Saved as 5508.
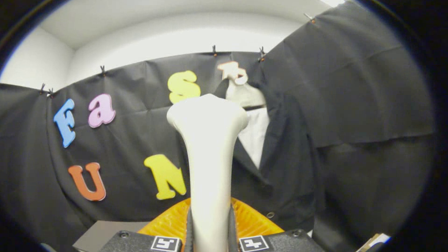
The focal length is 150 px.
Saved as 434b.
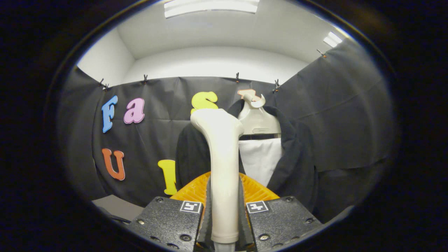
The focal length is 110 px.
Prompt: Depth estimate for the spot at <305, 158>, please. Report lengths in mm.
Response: I'd say 212 millimetres.

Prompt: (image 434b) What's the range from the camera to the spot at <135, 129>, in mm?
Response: Estimated at 578 millimetres.

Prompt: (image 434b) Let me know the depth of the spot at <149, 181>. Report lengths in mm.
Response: Depth: 527 millimetres.

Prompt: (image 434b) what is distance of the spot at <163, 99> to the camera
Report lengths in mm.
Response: About 669 millimetres from the camera.

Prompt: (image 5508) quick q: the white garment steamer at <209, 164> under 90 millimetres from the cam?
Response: no

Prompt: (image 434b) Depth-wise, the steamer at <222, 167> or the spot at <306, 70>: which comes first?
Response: Looks like the steamer at <222, 167>.

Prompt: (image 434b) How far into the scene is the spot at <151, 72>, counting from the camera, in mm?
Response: It's roughly 751 millimetres from the lens.

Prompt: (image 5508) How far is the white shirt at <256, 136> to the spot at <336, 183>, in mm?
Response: That's roughly 562 millimetres.

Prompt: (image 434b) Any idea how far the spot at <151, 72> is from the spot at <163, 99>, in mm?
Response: They're about 469 millimetres apart.

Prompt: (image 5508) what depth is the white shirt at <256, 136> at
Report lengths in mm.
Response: Roughly 372 millimetres from the viewpoint.

